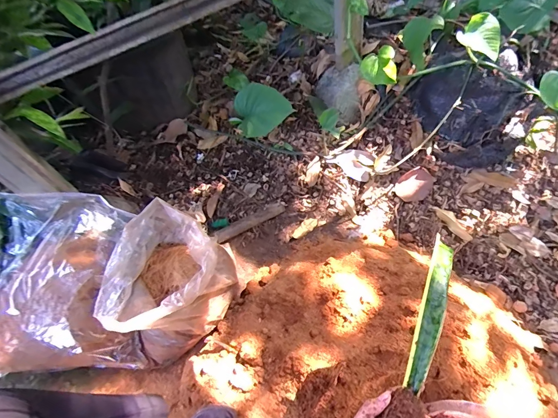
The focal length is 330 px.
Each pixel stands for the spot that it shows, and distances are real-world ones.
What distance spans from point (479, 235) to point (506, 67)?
0.416 meters

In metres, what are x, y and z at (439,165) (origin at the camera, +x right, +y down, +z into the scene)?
(0.439, -0.118, 0.857)

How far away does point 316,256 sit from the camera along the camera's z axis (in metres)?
0.760

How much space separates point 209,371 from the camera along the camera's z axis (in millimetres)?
668

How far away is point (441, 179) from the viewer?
2.791ft

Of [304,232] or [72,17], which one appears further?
[304,232]

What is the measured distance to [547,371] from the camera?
0.598 m

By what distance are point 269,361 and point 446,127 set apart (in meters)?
0.732

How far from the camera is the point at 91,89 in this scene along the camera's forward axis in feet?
2.647

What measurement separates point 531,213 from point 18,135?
1.149 metres

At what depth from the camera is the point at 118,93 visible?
0.815m

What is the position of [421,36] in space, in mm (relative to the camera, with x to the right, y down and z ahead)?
(388, -469, 856)

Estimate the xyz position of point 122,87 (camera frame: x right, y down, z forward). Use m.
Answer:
(-0.363, -0.286, 0.807)

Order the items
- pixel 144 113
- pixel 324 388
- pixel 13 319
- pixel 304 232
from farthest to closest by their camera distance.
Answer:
pixel 144 113
pixel 304 232
pixel 13 319
pixel 324 388

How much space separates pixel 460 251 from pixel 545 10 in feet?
2.033

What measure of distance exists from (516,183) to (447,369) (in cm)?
51.6

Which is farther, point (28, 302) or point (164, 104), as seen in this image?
point (164, 104)

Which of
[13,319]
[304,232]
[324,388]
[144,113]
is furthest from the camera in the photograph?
[144,113]

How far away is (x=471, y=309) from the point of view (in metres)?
0.625

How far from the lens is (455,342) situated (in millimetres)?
593

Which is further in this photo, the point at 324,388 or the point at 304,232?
the point at 304,232

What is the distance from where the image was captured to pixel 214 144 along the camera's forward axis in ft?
3.388

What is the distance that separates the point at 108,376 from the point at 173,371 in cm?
12.8
